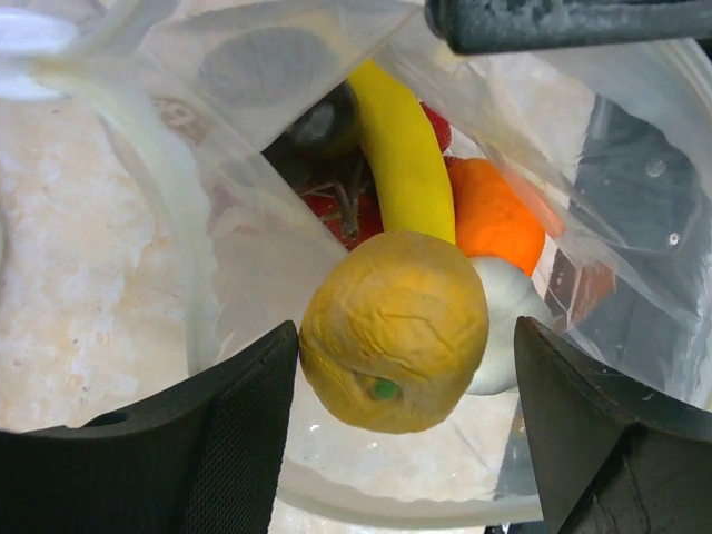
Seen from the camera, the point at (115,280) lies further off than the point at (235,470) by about 201 mm.
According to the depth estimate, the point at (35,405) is 293 mm from the camera.
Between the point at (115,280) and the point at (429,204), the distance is 198 mm.
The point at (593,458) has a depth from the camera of 80 mm.
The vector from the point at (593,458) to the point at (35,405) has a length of 311 mm.
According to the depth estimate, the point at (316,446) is 308 mm from the camera.
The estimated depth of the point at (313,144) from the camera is 222 mm.
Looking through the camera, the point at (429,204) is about 205 mm away.
